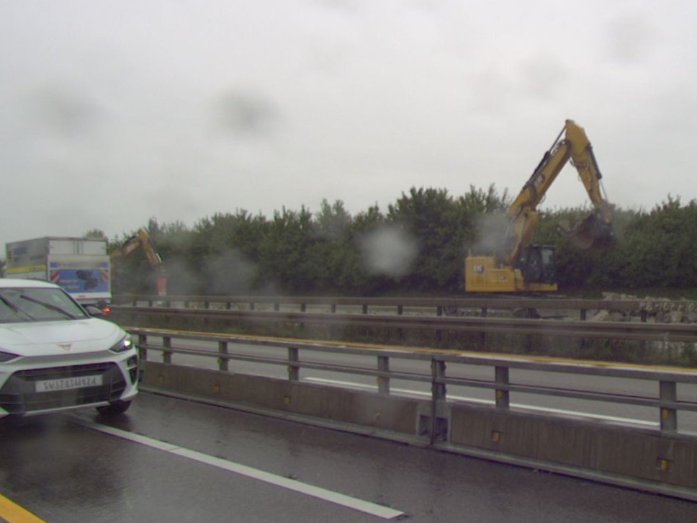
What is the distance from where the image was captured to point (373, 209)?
57.2 metres

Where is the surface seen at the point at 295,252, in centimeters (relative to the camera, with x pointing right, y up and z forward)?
(-431, 70, 6224)

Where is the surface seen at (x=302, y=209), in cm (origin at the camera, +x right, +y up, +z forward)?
(-367, 428, 6262)

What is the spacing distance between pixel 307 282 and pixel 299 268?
141 centimetres

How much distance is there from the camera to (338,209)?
6233cm

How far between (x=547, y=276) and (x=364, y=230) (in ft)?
83.1

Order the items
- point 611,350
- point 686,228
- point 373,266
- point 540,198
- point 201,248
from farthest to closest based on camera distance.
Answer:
point 201,248 → point 373,266 → point 686,228 → point 540,198 → point 611,350

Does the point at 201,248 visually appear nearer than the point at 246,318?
No

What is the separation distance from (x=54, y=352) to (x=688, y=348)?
9.95 meters

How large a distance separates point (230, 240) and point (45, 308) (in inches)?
2319

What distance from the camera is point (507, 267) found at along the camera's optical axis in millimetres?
31302

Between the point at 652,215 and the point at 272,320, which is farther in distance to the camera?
the point at 652,215

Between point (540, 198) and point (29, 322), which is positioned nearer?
point (29, 322)

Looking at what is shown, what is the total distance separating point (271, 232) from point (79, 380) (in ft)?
184

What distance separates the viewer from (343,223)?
198 feet

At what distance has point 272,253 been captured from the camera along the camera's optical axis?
6398cm

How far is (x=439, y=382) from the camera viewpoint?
10.5 metres

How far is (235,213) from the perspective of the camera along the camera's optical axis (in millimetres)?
71112

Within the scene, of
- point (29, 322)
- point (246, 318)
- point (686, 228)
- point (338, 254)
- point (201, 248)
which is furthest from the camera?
point (201, 248)

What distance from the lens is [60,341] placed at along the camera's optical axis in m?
8.60

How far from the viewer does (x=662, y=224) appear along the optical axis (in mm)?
39092

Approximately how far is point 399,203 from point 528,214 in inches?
926

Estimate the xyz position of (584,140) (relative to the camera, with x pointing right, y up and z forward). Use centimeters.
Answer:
(968, 484, 2858)
